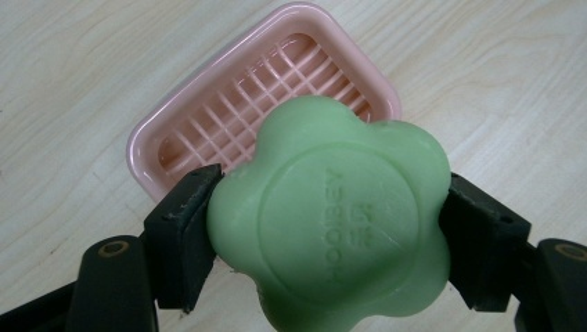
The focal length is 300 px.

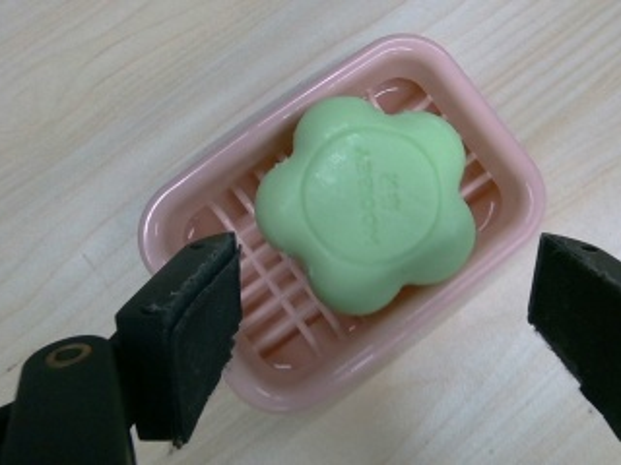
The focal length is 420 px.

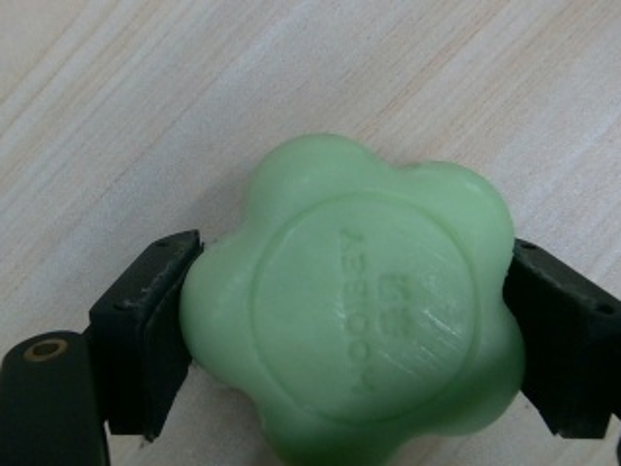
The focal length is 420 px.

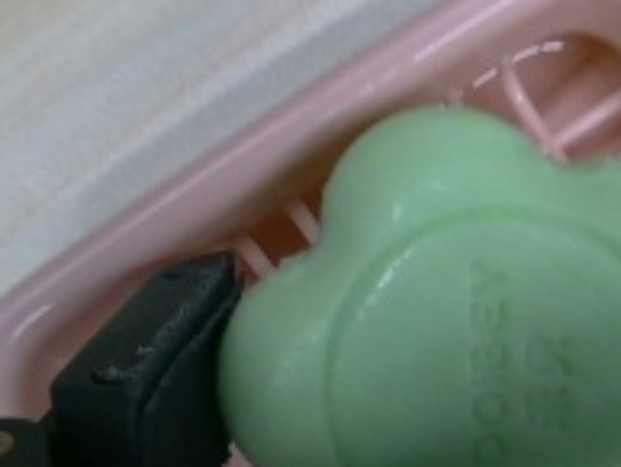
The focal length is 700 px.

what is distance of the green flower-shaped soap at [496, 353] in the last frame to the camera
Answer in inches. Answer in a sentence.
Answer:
In camera coordinates, the green flower-shaped soap at [496, 353] in the last frame has a depth of 2.7 inches.
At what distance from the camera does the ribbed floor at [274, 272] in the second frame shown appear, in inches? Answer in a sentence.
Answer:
The ribbed floor at [274, 272] in the second frame shown lies at roughly 5.9 inches from the camera.
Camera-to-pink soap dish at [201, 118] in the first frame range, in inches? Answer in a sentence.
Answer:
The camera is separated from the pink soap dish at [201, 118] in the first frame by 6.1 inches.
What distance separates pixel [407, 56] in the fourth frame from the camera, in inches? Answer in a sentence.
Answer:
Looking through the camera, pixel [407, 56] in the fourth frame is about 3.8 inches away.
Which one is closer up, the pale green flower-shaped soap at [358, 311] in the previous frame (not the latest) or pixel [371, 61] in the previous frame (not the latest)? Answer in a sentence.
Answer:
Comparing the pale green flower-shaped soap at [358, 311] in the previous frame (not the latest) and pixel [371, 61] in the previous frame (not the latest), the smaller distance from the camera belongs to the pale green flower-shaped soap at [358, 311] in the previous frame (not the latest).
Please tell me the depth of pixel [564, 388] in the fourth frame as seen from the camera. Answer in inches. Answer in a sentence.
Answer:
Along the camera's viewing axis, pixel [564, 388] in the fourth frame is 2.7 inches out.
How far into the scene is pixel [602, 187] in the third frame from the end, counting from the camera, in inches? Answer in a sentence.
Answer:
Looking through the camera, pixel [602, 187] in the third frame from the end is about 6.4 inches away.
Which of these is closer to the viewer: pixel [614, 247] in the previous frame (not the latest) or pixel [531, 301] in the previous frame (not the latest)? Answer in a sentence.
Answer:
Of pixel [614, 247] in the previous frame (not the latest) and pixel [531, 301] in the previous frame (not the latest), nearest the camera position is pixel [531, 301] in the previous frame (not the latest).
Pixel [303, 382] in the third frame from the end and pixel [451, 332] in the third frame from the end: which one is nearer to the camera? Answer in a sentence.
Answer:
Between pixel [303, 382] in the third frame from the end and pixel [451, 332] in the third frame from the end, the lens is nearest to pixel [303, 382] in the third frame from the end.
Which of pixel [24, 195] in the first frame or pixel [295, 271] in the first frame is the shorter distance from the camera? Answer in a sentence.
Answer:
Weighing pixel [24, 195] in the first frame against pixel [295, 271] in the first frame for camera distance, the nearer is pixel [295, 271] in the first frame.
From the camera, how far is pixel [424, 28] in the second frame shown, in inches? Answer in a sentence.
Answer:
The z-distance from the camera to pixel [424, 28] in the second frame shown is 6.8 inches.
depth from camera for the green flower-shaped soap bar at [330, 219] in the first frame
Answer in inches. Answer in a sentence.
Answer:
The distance from the camera to the green flower-shaped soap bar at [330, 219] in the first frame is 2.8 inches.
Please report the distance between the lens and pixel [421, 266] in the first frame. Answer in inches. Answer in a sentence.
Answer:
Pixel [421, 266] in the first frame is at a depth of 2.9 inches.
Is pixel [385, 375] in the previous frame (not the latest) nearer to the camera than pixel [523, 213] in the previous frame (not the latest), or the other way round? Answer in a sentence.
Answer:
Pixel [523, 213] in the previous frame (not the latest) and pixel [385, 375] in the previous frame (not the latest) differ in depth, and the closer of them is pixel [385, 375] in the previous frame (not the latest).
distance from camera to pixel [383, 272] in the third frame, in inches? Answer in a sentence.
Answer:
Along the camera's viewing axis, pixel [383, 272] in the third frame is 2.7 inches out.
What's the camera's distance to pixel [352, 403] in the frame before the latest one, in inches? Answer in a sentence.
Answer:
The distance from the camera to pixel [352, 403] in the frame before the latest one is 2.7 inches.
